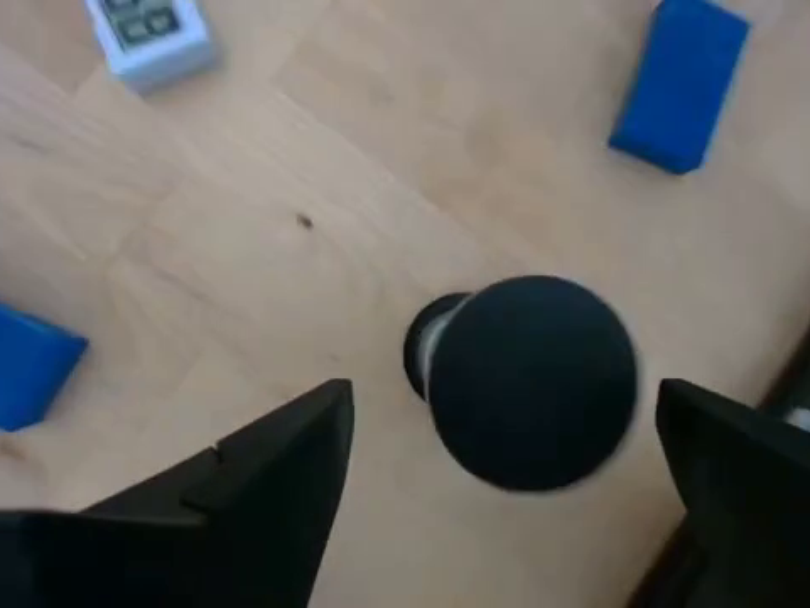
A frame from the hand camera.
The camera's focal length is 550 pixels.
If things can only be pushed leftward in the camera's view, which of the digital thermometer at x=151, y=34 or the small hourglass at x=532, y=380 should be pushed to widen the gap between them?
A. the digital thermometer B. the small hourglass
=> A.
In standard pixel coordinates, does the small hourglass at x=532, y=380 have a smaller x-coordinate than the digital thermometer at x=151, y=34?
A. yes B. no
=> B.
